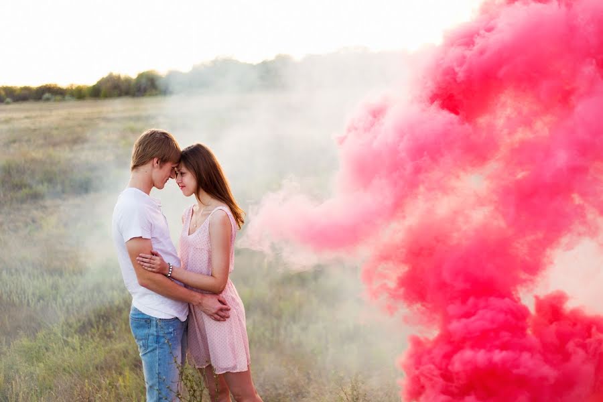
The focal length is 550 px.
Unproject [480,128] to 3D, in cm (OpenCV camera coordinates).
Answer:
(100, -40, 309)

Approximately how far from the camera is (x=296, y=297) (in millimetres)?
6547

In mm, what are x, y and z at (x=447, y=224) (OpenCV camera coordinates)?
(845, 137, 3201)

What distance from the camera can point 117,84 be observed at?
1417cm

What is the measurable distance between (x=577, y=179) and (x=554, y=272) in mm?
1740

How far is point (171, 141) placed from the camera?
3.05m

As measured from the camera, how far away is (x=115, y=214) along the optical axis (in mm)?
2871

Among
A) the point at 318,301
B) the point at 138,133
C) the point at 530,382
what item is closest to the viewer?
the point at 530,382

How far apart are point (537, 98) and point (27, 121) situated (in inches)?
506

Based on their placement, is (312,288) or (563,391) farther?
(312,288)

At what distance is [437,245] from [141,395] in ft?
9.00

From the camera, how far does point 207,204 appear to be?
10.3 feet

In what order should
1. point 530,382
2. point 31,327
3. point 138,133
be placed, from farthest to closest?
point 138,133
point 31,327
point 530,382

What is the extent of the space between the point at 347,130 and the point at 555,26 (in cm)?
132

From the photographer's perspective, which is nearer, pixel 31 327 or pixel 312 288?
pixel 31 327

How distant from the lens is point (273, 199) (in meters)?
3.85

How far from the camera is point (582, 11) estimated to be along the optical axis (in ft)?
9.23

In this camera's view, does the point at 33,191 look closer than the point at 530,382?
No

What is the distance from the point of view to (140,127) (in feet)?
47.0

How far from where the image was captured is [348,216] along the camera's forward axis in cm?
338

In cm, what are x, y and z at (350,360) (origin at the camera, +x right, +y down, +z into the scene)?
(45, 146, 509)

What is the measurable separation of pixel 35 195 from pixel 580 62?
970cm

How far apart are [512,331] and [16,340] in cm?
452
